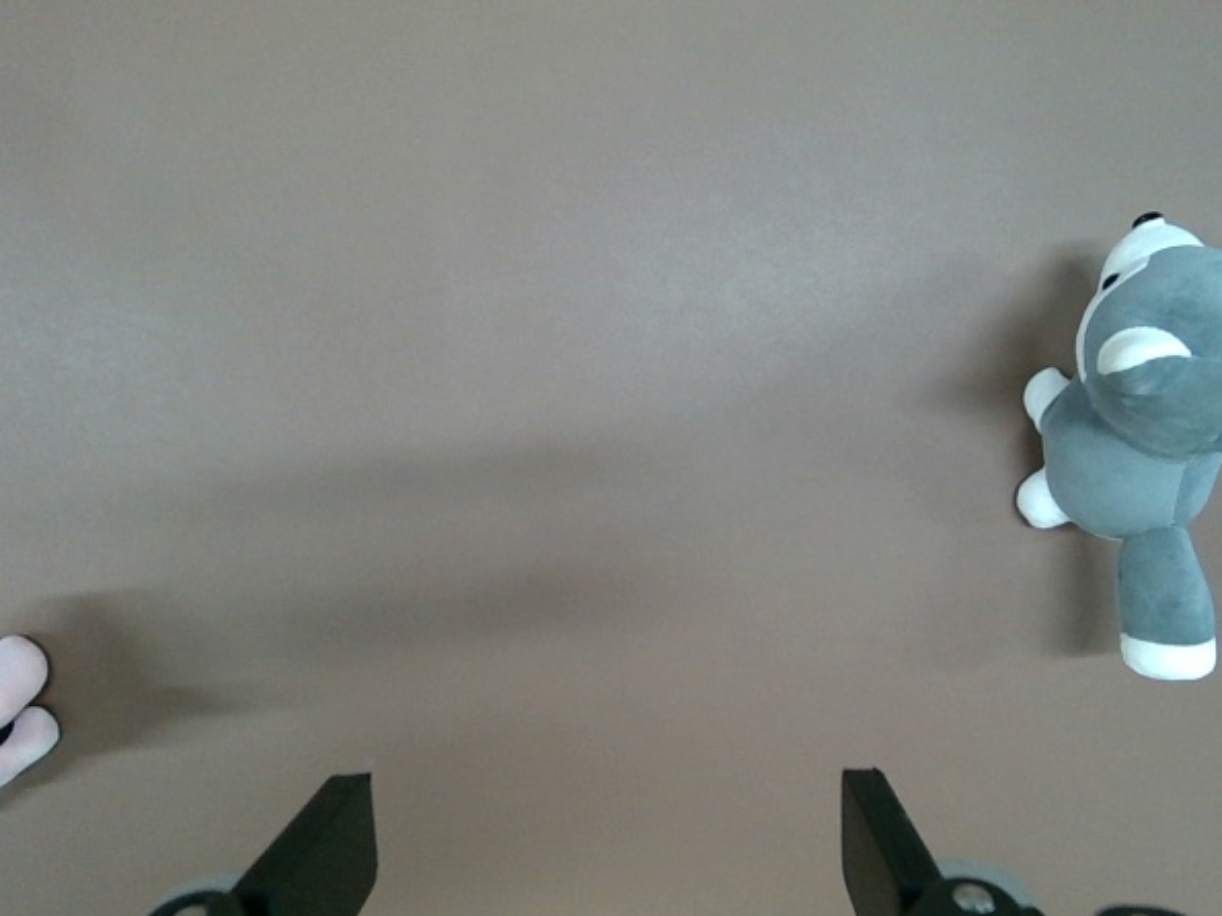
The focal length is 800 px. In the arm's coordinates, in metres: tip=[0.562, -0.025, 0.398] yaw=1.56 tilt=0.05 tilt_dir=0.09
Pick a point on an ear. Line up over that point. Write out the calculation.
Ear: pixel (1142, 358)
Spot straight below the gripper: (638, 490)
Gap right in the picture ~ 0.256 m
Gap up in the picture ~ 0.088 m
Picture right, in the arm's axes = (cos(yaw), sin(yaw)) = (cos(1.56), sin(1.56)) = (0.011, 1.000)
Picture up, in the arm's axes = (-sin(yaw), cos(yaw)) = (-1.000, 0.011)
Move = gap right * picture right + gap up * picture up = 0.256 * (0.011, 1.000) + 0.088 * (-1.000, 0.011) = (-0.085, 0.257) m
Target = tip + move = (0.562, -0.025) + (-0.085, 0.257) = (0.477, 0.232) m
Length of the move = sqrt((-0.085)**2 + 0.257**2) = 0.271 m
Lined up already (within 0.02 m)? 0.271 >= 0.02, so no
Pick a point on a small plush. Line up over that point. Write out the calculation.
Small plush: pixel (1194, 337)
Spot straight below the gripper: (638, 490)
Gap right in the picture ~ 0.282 m
Gap up in the picture ~ 0.097 m
Picture right, in the arm's axes = (cos(yaw), sin(yaw)) = (cos(1.56), sin(1.56)) = (0.011, 1.000)
Picture up, in the arm's axes = (-sin(yaw), cos(yaw)) = (-1.000, 0.011)
Move = gap right * picture right + gap up * picture up = 0.282 * (0.011, 1.000) + 0.097 * (-1.000, 0.011) = (-0.094, 0.283) m
Target = tip + move = (0.562, -0.025) + (-0.094, 0.283) = (0.468, 0.258) m
Length of the move = sqrt((-0.094)**2 + 0.283**2) = 0.298 m
Lined up already (within 0.02 m)? 0.298 >= 0.02, so no
